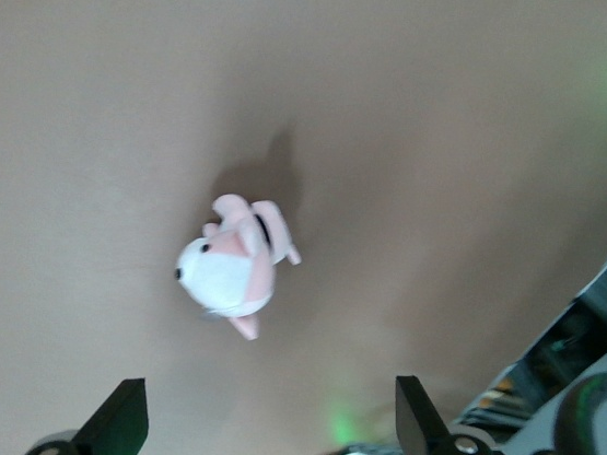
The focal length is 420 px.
| the pink toy located at x=224, y=271 from gripper fingertips | 30.9 cm |
